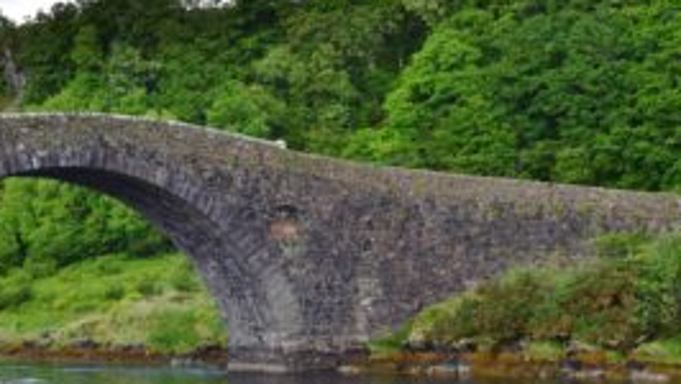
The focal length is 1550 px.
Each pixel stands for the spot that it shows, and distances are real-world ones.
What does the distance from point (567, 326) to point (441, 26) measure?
27935mm

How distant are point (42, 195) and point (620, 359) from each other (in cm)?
3457

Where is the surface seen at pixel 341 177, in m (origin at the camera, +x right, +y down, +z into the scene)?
(0.02, -0.32, 35.17)

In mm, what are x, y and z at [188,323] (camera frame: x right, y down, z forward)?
(-4113, 3575, 41946)

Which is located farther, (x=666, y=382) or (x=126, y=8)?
(x=126, y=8)

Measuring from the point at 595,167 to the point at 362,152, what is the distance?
358 inches

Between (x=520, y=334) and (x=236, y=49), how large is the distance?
125 feet

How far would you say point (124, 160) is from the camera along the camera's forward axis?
31726 millimetres

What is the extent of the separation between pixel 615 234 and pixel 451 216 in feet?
12.3

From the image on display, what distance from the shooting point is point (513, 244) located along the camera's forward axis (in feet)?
119

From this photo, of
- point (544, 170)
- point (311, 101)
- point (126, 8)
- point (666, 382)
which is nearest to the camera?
point (666, 382)

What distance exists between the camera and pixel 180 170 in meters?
32.6

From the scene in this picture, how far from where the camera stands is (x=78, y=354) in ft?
140

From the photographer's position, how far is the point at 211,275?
36.1m

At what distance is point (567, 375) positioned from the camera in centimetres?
3076

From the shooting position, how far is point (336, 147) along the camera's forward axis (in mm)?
56088

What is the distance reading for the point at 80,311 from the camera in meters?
48.0

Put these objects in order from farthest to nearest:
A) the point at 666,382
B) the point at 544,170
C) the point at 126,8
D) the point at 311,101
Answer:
1. the point at 126,8
2. the point at 311,101
3. the point at 544,170
4. the point at 666,382

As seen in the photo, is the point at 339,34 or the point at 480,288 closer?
the point at 480,288

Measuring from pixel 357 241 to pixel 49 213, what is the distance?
89.2ft

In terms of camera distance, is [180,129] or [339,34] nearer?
[180,129]

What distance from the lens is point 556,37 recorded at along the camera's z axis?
172 ft

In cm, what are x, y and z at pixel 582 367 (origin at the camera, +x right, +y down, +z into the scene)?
(470, 343, 3123)
